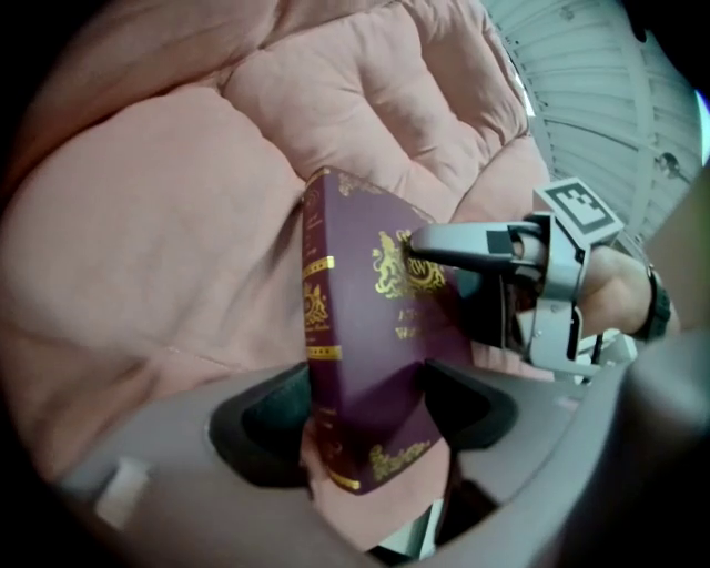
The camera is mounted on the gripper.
Prompt: Distance of the spot at (480, 143) from the lens? No need to be exact.
Response: The camera's distance to the spot at (480, 143) comes out to 21 centimeters.

